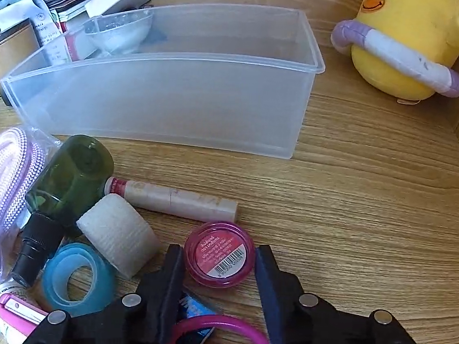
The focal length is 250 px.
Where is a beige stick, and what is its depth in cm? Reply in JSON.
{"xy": [177, 202], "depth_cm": 14.0}
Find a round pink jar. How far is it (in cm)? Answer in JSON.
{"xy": [220, 253], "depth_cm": 11.8}
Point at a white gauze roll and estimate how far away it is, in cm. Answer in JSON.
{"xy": [120, 234], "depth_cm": 10.3}
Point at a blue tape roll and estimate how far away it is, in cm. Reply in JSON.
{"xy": [75, 279], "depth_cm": 12.3}
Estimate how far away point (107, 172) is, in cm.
14.3
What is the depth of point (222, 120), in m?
0.15
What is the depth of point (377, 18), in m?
0.16
